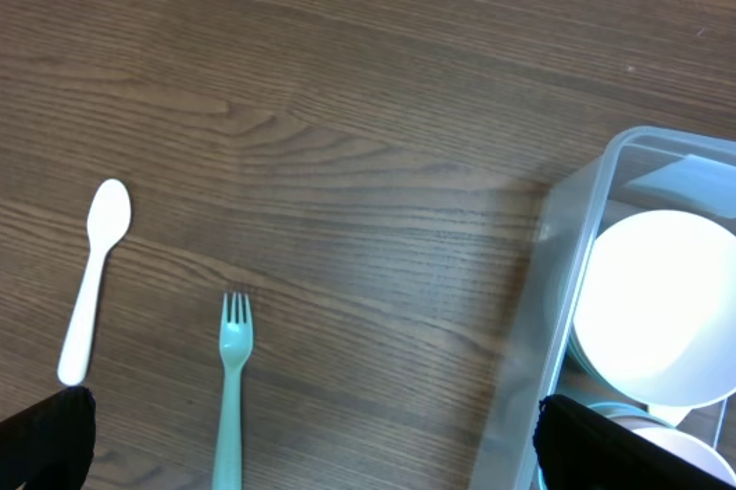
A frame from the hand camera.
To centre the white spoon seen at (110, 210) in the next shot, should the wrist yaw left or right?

left

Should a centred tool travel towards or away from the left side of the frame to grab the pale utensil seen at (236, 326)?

towards

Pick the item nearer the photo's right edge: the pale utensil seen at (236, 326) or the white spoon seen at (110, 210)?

the pale utensil

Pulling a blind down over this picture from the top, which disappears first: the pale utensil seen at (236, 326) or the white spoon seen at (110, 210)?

the white spoon

